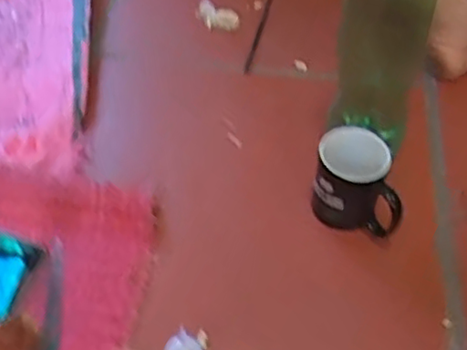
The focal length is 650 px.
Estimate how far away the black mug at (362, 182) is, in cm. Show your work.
Opposite edges: (353, 126), (353, 231)
True size ≈ 12.5 cm
Apparent size = 231 − 126 = 105 px
Distance = focal length × true size ÷ apparent size = 650 × 12.5 ÷ 105 = 77.4 cm
